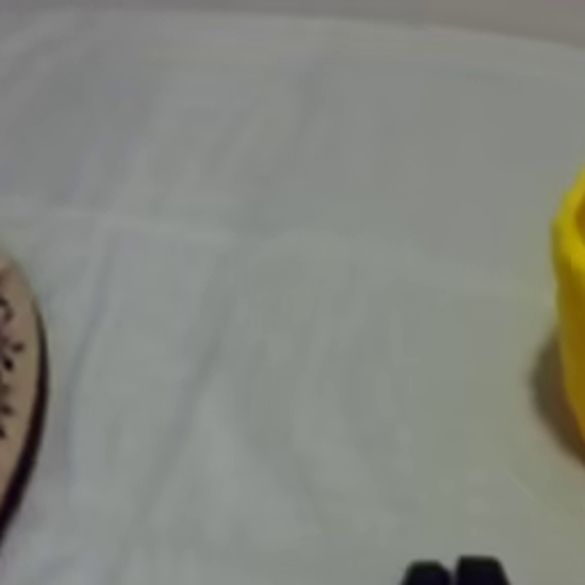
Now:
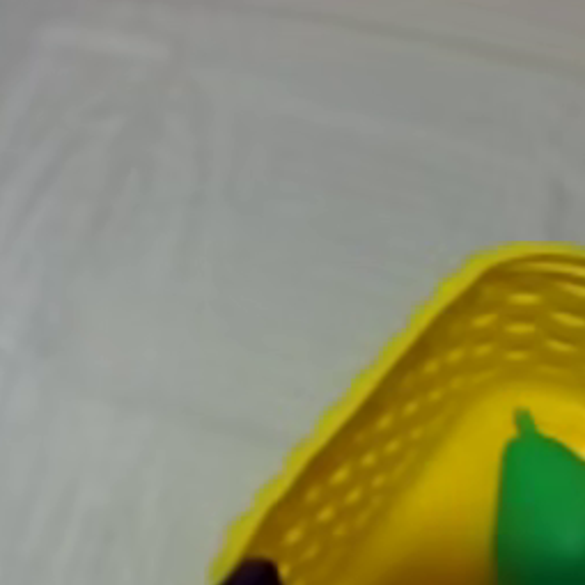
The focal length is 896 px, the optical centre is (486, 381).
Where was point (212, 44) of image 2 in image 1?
[367, 43]
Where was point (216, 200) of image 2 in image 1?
[405, 132]
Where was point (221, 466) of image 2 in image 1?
[461, 302]
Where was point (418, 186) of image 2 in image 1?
[572, 122]
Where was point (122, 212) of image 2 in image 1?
[320, 141]
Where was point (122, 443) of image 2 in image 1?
[359, 293]
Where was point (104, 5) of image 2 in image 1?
[260, 21]
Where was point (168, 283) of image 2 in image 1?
[376, 184]
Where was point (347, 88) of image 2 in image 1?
[492, 67]
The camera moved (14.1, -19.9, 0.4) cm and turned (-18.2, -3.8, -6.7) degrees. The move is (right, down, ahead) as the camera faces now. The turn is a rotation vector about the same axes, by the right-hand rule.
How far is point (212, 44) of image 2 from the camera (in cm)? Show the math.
In image 1: (367, 43)
Lens distortion: too large to triangulate
Estimated depth ≈ 44.4 cm
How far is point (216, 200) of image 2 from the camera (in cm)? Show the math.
In image 1: (405, 132)
Lens distortion: too large to triangulate
Estimated depth ≈ 41.4 cm
